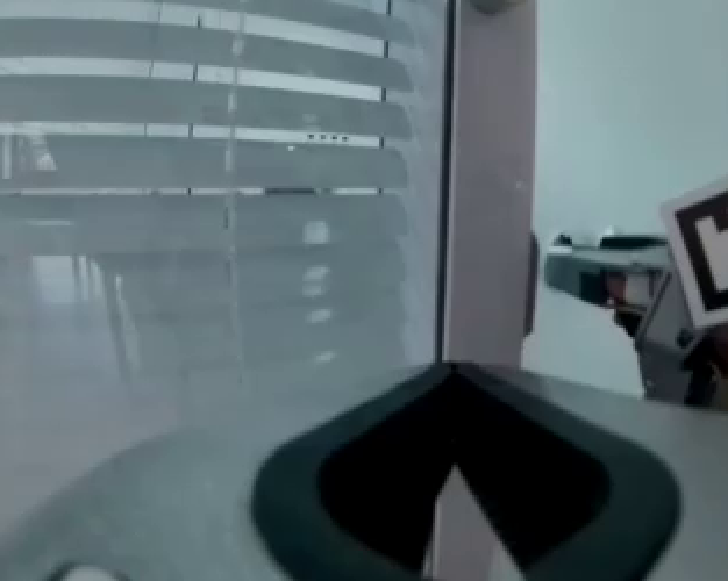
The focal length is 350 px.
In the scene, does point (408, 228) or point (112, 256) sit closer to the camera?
point (112, 256)

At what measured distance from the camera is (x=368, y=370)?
0.151 metres

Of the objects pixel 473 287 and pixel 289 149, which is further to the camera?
pixel 473 287

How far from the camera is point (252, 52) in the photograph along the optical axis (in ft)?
0.321

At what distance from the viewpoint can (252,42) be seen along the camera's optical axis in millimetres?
97

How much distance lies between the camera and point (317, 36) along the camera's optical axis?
0.333ft

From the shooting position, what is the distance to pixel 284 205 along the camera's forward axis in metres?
0.118

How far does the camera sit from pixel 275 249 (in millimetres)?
122

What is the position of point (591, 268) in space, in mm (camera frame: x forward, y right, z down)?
(187, 137, -8)

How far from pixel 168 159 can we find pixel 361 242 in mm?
72

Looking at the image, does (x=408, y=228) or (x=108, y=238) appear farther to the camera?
(x=408, y=228)

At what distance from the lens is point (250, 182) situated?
0.112 metres

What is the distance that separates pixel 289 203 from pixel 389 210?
0.124 ft

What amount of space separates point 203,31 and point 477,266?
0.465 ft

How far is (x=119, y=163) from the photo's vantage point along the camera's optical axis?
0.320 ft

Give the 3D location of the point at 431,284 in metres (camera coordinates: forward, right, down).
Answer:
(0.148, 0.028, -0.002)

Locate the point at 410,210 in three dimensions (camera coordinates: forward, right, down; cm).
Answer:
(13.4, 1.8, -3.1)

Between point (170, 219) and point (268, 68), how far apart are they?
0.193 feet

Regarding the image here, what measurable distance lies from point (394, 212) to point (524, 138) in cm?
7.5

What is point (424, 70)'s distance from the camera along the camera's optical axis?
0.117m

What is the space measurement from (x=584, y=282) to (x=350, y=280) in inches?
5.93
